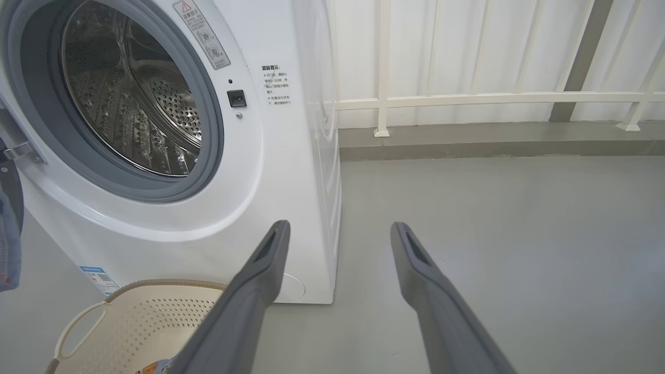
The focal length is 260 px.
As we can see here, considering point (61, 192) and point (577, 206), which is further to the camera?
point (577, 206)

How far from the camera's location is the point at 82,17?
0.37 meters

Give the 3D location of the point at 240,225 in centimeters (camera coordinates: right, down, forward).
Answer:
(-14.9, 6.5, 42.3)

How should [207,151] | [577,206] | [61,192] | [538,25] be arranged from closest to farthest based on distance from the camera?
[207,151], [61,192], [577,206], [538,25]

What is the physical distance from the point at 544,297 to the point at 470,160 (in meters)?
0.62

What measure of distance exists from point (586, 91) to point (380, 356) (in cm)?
130.9

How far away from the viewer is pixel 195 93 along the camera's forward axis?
32.4 centimetres

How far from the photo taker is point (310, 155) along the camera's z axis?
0.35 meters

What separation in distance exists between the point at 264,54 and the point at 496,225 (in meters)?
0.73

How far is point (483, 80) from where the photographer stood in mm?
1003

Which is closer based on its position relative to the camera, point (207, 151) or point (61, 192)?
point (207, 151)

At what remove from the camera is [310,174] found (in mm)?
362

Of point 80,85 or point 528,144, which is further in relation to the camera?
point 528,144

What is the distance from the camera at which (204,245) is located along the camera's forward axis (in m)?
0.46

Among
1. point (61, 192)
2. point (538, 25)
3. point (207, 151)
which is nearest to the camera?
point (207, 151)

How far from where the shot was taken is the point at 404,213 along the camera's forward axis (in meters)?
0.79

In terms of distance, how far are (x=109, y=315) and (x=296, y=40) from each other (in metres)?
0.57

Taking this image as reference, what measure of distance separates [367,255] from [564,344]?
411mm

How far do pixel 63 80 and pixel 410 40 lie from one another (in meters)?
0.99

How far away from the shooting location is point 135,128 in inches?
21.32

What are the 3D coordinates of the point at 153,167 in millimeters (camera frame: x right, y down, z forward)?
(-357, -38, 507)

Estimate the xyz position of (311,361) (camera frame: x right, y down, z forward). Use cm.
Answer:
(-3.5, 32.1, 46.1)

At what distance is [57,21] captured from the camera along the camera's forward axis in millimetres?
330
